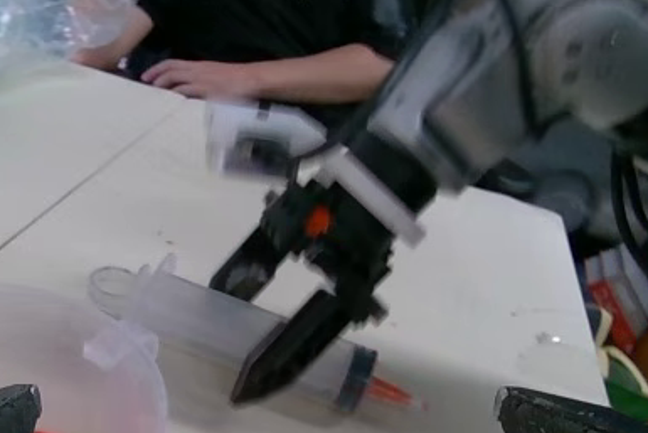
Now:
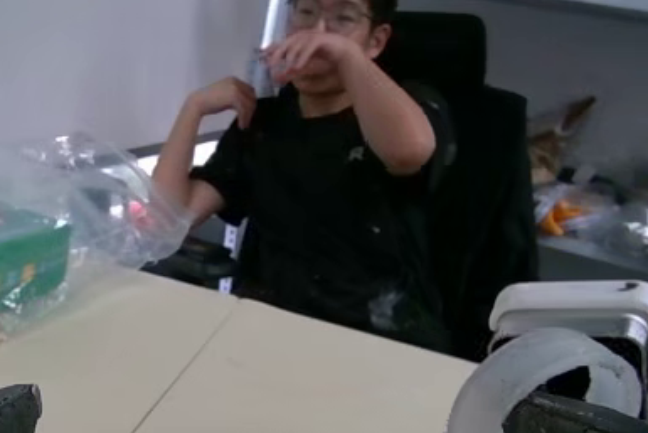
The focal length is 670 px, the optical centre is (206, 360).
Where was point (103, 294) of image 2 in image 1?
[32, 83]
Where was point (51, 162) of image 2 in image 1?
out of view
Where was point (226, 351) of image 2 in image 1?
[162, 146]
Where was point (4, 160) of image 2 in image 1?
out of view
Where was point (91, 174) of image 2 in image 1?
out of view
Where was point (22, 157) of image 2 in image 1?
out of view
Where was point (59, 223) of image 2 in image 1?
out of view
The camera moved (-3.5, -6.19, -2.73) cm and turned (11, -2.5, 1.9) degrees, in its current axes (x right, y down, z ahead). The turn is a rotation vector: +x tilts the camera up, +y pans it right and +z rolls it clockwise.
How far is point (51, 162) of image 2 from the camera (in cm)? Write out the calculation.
Match in image 1: out of view, so can't triangulate
Estimated depth ≈ 65.4 cm
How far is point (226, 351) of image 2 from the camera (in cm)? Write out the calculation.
Match in image 1: (162, 146)
Lens distortion: small
With the camera's turn undone = (162, 146) rotated by (-11, 2.5, -1.9) degrees = (188, 282)
Shift in y = 282 - 351 = -69 px
Pixels from centre = 282 - 360 = -78 px
Depth = (focal length × move down - pixels from centre × move ahead) / shift = (670 × (-6.19) - (-78) × (-2.73)) / (-69) = (-4147.3 - 212.94) / (-69) = -4360.24 / (-69) = 63.2 cm
